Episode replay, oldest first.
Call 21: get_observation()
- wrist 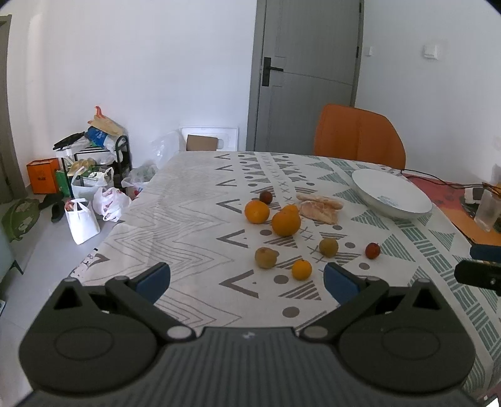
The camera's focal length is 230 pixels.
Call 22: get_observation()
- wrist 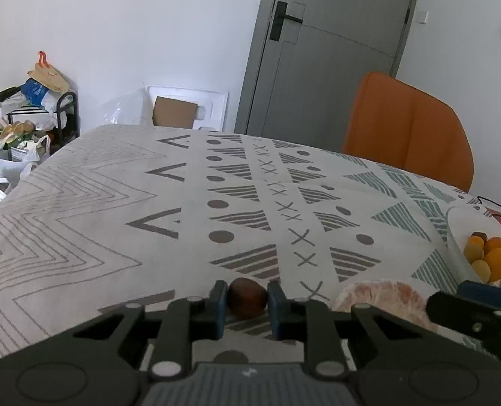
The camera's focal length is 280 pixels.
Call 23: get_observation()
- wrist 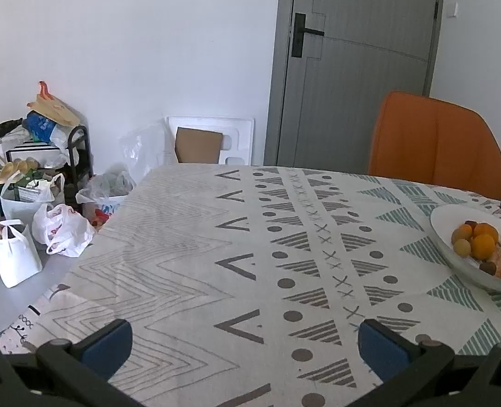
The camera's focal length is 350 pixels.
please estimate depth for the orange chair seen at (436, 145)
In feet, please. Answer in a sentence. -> In this image, the depth of the orange chair seen at (436, 145) is roughly 2.9 feet.
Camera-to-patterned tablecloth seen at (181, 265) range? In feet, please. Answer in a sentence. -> The patterned tablecloth seen at (181, 265) lies at roughly 1.2 feet from the camera.
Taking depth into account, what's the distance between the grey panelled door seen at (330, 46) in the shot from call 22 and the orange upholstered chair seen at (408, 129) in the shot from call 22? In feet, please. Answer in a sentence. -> The distance of the grey panelled door seen at (330, 46) in the shot from call 22 from the orange upholstered chair seen at (408, 129) in the shot from call 22 is about 3.1 feet.
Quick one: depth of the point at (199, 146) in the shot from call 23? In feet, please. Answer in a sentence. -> Measured from the camera, the point at (199, 146) in the shot from call 23 is 5.9 feet away.
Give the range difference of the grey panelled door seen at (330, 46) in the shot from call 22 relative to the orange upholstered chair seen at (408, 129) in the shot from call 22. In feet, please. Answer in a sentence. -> The grey panelled door seen at (330, 46) in the shot from call 22 sits deeper in the scene than the orange upholstered chair seen at (408, 129) in the shot from call 22, by 2.2 feet.
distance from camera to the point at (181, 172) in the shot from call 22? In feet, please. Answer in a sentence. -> The point at (181, 172) in the shot from call 22 appears at a camera distance of 0.9 feet.
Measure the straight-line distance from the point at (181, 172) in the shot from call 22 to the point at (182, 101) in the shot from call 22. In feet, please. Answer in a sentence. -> As the crow flies, the point at (181, 172) in the shot from call 22 to the point at (182, 101) in the shot from call 22 is 4.4 feet.
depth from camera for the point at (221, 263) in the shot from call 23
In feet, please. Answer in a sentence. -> The camera's distance to the point at (221, 263) in the shot from call 23 comes out to 1.2 feet.
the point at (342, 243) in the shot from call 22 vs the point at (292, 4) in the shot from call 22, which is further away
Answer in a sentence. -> Of the point at (342, 243) in the shot from call 22 and the point at (292, 4) in the shot from call 22, the one sitting further away is the point at (292, 4) in the shot from call 22.
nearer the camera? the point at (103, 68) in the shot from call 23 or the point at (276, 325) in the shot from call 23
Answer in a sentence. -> Measured from the camera, the closer of the point at (103, 68) in the shot from call 23 and the point at (276, 325) in the shot from call 23 is the point at (276, 325) in the shot from call 23.
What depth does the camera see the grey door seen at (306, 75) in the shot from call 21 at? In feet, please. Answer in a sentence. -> The camera depth at the grey door seen at (306, 75) in the shot from call 21 is 5.2 feet.
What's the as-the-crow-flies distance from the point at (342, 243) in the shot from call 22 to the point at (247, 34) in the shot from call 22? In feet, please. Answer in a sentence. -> A string stretched from the point at (342, 243) in the shot from call 22 to the point at (247, 34) in the shot from call 22 would measure 4.8 feet.
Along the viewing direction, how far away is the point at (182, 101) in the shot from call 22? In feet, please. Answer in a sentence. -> The distance from the camera to the point at (182, 101) in the shot from call 22 is 4.8 feet.
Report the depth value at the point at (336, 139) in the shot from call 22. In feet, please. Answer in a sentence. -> Relative to the camera, the point at (336, 139) in the shot from call 22 sits at a depth of 5.5 feet.
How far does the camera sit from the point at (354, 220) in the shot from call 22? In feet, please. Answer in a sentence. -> The estimated depth of the point at (354, 220) in the shot from call 22 from the camera is 0.9 feet.
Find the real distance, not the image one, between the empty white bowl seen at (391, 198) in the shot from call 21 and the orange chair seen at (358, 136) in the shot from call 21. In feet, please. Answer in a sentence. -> Between the empty white bowl seen at (391, 198) in the shot from call 21 and the orange chair seen at (358, 136) in the shot from call 21, the distance is 1.8 feet.
